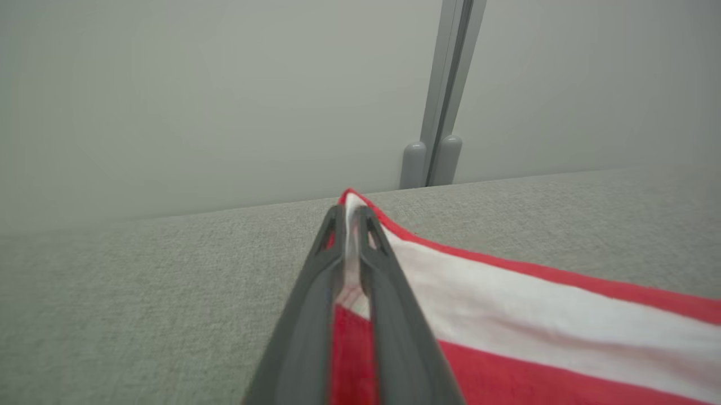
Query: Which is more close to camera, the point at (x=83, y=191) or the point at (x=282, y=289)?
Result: the point at (x=282, y=289)
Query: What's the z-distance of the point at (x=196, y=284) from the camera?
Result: approx. 5.5 in
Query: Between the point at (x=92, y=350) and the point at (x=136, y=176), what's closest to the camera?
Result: the point at (x=92, y=350)
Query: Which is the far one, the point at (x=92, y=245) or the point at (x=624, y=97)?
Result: the point at (x=624, y=97)
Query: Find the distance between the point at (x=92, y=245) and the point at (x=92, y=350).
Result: approx. 3.2 in
